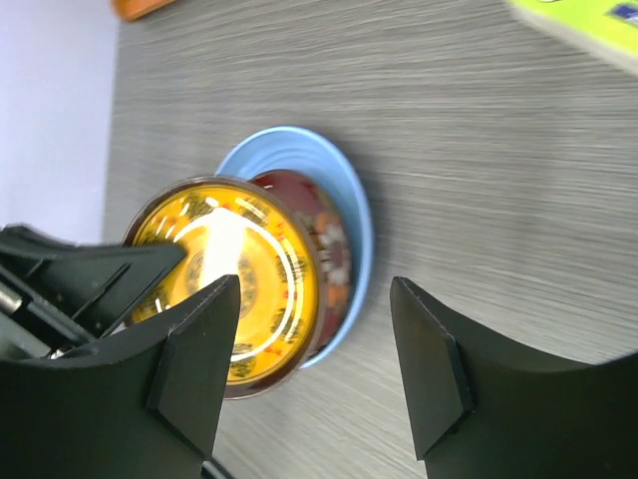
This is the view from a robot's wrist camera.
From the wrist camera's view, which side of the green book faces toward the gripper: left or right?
left

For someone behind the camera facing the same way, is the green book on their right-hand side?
yes

